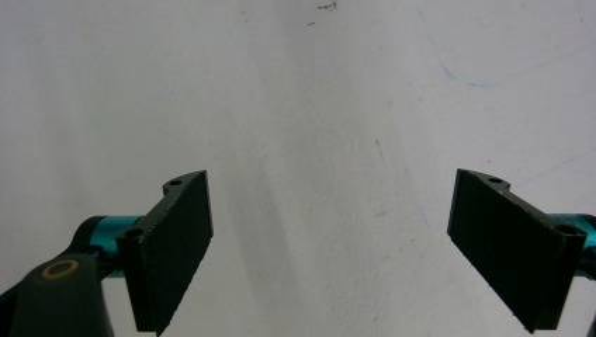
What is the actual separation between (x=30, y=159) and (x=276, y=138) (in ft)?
0.44

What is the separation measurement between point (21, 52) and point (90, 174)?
0.07 metres

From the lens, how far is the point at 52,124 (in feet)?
0.54

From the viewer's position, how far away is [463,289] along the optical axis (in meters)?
0.20

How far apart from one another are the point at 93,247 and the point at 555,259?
0.10 metres

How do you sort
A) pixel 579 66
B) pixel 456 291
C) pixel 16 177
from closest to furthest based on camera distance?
pixel 16 177 → pixel 456 291 → pixel 579 66

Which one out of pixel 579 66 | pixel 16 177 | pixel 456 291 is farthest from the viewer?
pixel 579 66

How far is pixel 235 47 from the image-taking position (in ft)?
0.60

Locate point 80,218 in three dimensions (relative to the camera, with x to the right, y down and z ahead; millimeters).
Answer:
(-118, 27, 165)

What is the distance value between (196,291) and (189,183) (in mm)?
109

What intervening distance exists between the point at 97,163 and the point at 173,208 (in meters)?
0.12

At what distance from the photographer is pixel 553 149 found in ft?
0.73

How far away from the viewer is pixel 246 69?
0.606 feet

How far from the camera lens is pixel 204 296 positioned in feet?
0.57

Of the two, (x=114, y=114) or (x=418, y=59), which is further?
(x=418, y=59)

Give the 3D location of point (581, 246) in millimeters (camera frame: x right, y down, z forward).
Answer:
(59, 16, 62)

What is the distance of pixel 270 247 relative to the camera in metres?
0.18

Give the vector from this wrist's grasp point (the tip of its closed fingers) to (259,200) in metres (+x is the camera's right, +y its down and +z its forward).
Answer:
(-0.031, 0.010, 0.070)

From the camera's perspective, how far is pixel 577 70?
22.9cm

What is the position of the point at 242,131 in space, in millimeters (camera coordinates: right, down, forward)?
(-32, -23, 182)

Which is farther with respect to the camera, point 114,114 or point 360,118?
point 360,118

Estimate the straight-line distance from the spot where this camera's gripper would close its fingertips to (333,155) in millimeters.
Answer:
82

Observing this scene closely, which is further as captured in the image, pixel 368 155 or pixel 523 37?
pixel 523 37

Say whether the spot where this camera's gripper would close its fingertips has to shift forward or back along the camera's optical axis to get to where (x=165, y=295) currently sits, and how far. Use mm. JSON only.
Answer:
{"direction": "back", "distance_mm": 42}

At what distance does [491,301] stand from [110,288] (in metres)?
0.24

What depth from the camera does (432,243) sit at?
0.658ft

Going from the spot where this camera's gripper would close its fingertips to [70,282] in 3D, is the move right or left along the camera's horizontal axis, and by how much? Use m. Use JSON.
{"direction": "left", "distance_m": 0.049}
